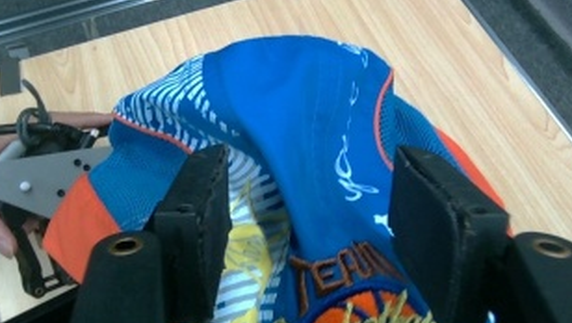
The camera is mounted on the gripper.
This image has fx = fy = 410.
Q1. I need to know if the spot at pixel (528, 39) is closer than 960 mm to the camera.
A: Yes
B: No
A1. B

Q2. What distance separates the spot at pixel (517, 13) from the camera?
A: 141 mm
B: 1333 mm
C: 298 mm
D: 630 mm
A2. B

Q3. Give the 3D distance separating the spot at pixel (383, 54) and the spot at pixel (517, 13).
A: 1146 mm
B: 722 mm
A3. A

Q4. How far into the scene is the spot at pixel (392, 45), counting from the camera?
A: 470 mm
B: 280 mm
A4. A

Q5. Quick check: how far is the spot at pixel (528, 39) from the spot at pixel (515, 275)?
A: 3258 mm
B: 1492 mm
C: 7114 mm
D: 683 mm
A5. B

